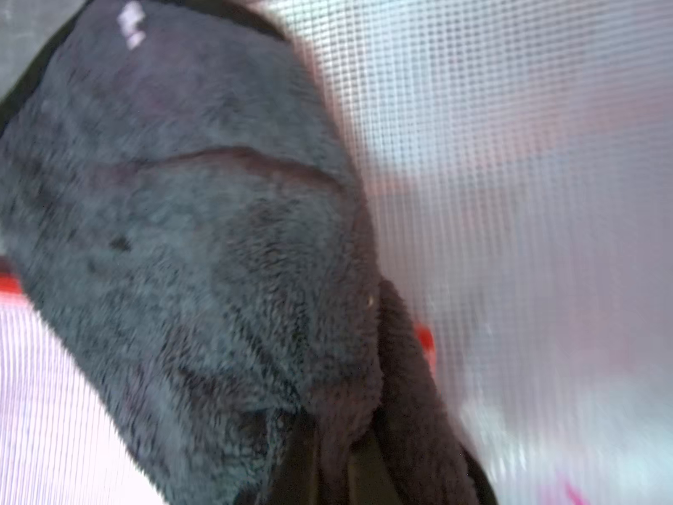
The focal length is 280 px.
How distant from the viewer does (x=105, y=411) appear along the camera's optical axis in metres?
0.120

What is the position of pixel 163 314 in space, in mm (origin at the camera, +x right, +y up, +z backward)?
(-69, -23, -113)

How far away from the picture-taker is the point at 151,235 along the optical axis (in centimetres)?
11.1

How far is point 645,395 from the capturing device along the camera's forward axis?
0.098m

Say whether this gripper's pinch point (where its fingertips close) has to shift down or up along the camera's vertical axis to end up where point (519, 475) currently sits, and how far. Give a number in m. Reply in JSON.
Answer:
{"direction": "down", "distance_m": 0.027}

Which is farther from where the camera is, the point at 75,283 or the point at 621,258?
the point at 75,283

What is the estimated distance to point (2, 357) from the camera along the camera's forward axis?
12.8cm

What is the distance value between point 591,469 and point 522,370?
0.127 ft

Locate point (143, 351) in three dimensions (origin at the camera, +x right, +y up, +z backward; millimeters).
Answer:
(-79, -38, -116)

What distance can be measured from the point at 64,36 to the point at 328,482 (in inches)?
7.35

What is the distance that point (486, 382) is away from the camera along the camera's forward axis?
0.350 feet

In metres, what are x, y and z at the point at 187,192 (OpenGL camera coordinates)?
(-0.056, 0.021, -0.106)

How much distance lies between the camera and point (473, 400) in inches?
4.25

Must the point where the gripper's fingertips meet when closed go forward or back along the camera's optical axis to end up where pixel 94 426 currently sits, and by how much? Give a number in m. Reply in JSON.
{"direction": "forward", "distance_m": 0.028}

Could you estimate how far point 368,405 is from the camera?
7.5 centimetres

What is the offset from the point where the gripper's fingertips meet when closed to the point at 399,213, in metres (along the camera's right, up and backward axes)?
(0.024, 0.064, -0.013)

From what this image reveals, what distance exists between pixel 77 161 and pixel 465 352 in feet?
0.564

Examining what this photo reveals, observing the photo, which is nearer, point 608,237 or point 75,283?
point 608,237

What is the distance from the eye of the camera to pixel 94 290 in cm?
11.8

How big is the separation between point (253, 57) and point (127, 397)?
0.452ft

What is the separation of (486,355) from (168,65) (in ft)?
0.526

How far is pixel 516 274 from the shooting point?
10.3cm

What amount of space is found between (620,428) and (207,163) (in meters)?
0.172

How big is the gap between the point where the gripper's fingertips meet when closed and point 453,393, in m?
0.047
